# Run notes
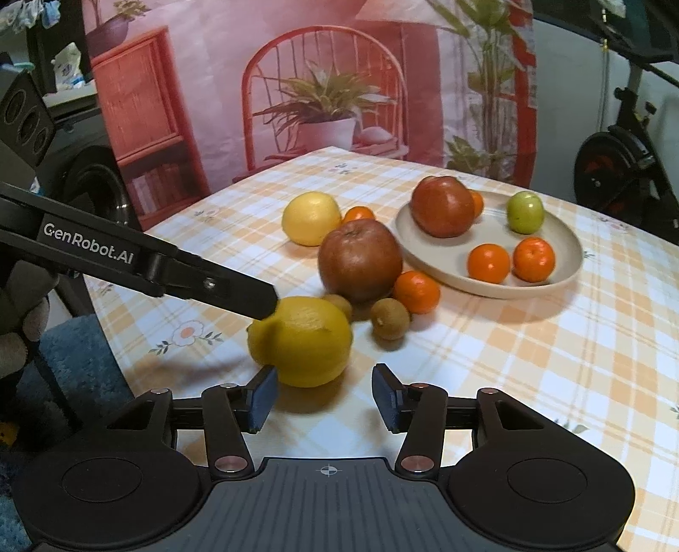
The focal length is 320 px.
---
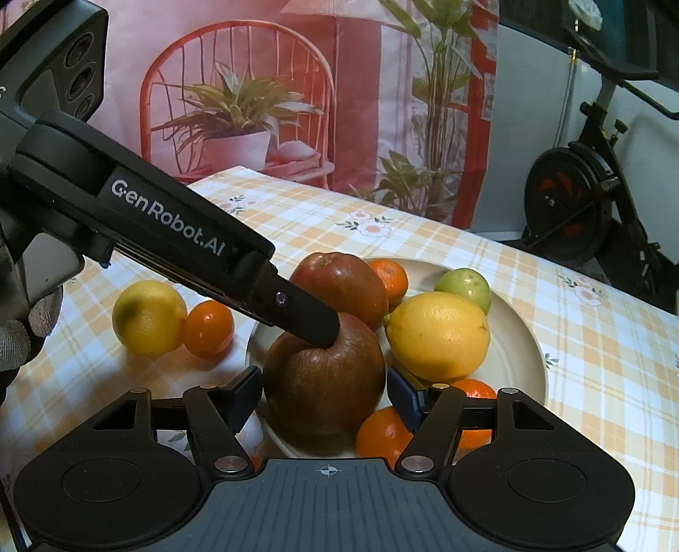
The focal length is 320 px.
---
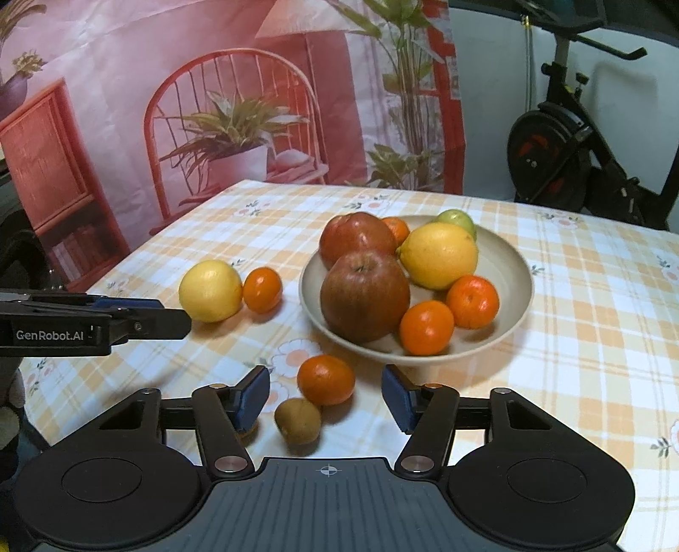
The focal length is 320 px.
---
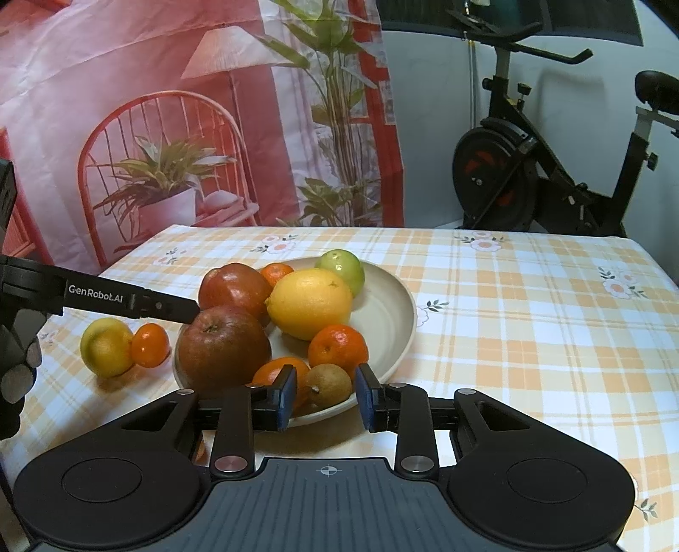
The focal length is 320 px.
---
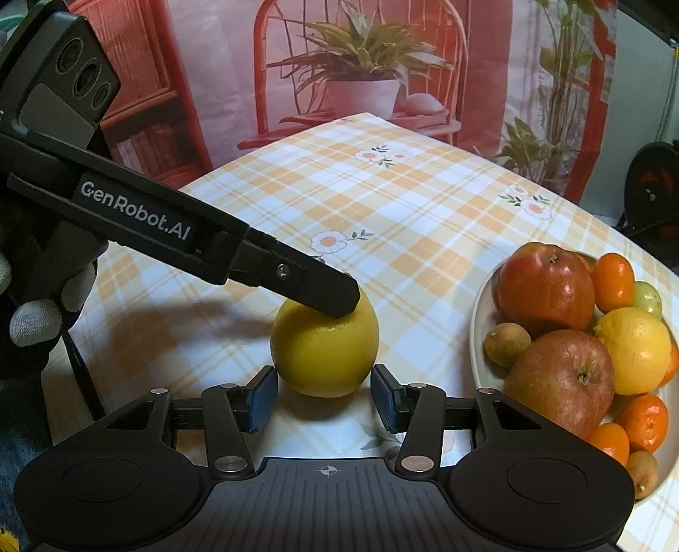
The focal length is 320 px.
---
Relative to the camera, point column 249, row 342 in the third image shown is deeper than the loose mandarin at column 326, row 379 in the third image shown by 77 mm.
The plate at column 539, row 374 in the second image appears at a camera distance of 166 mm.
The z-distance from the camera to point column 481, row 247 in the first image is 233 mm.
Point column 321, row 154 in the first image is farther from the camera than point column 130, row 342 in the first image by 383 mm.
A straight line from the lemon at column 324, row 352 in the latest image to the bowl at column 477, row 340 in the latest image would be 98 mm long.
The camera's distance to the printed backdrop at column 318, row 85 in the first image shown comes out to 628 mm.
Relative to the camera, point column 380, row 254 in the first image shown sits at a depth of 223 mm.
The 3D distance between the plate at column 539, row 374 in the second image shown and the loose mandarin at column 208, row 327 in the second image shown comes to 222 mm.
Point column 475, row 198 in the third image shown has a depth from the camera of 405 mm.
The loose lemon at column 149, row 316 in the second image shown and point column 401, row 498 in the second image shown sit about 196 mm from each other.
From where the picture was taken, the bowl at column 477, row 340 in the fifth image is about 167 mm away.
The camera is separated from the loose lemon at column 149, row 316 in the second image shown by 190 mm.
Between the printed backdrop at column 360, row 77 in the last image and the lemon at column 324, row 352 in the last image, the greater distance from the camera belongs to the printed backdrop.
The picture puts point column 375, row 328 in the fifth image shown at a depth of 136 mm.
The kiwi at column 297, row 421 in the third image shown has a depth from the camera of 167 mm.
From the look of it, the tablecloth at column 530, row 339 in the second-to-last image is 208 mm from the camera.
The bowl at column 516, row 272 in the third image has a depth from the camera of 236 mm.
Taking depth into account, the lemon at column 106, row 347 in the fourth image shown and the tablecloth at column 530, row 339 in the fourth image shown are 356 mm apart.
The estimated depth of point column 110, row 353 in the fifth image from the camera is 207 mm.
